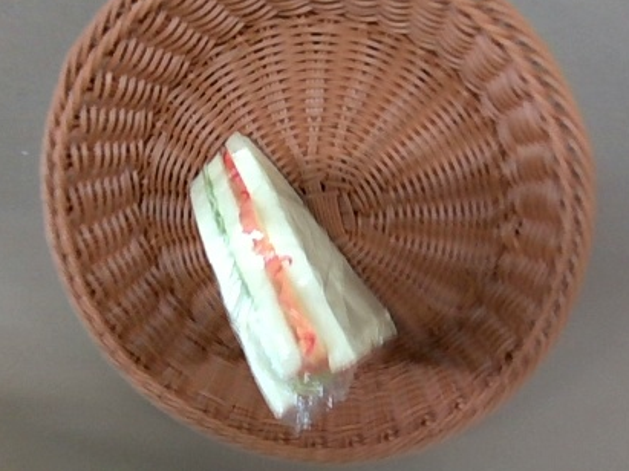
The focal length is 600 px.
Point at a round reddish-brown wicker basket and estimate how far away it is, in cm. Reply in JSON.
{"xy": [530, 130], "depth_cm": 31.2}
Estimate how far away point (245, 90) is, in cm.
33.3
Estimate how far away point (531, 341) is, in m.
0.33
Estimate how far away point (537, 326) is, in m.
0.33
